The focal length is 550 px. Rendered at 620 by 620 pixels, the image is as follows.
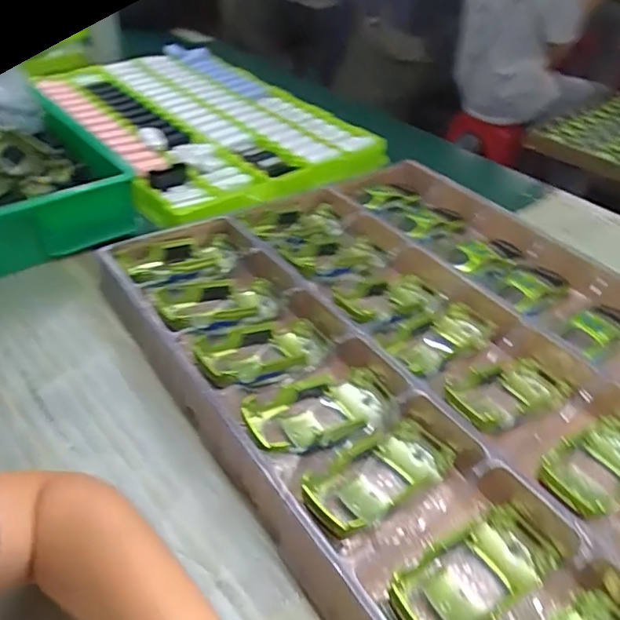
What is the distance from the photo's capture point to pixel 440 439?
1.460 feet

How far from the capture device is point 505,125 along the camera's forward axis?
198.4cm

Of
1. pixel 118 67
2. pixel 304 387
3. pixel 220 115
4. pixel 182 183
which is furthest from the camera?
pixel 118 67

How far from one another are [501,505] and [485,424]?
6.0cm

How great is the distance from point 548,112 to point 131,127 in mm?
1653

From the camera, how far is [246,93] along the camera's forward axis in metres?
1.019

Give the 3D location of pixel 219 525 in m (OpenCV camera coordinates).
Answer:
(-0.066, 0.156, 0.396)

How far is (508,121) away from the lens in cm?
195.4

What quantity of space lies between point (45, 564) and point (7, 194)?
1.602ft

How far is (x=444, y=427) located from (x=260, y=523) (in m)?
0.164

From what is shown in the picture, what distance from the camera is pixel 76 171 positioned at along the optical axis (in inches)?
25.53

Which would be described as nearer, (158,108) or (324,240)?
(324,240)

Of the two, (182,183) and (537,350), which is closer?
(537,350)

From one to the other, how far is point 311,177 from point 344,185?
0.091 m

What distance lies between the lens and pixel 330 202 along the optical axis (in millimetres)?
715

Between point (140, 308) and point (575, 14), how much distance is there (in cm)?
180.5

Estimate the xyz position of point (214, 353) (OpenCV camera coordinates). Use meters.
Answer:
(-0.085, 0.039, 0.487)

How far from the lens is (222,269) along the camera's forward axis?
597 mm

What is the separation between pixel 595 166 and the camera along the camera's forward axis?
154.2 cm

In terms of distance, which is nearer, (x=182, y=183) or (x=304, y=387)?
(x=304, y=387)

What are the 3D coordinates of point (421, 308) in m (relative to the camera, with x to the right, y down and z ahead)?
(0.112, -0.001, 0.549)

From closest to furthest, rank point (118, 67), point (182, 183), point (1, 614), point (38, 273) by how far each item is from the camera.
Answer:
point (1, 614)
point (38, 273)
point (182, 183)
point (118, 67)

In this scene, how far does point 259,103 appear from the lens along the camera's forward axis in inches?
38.90
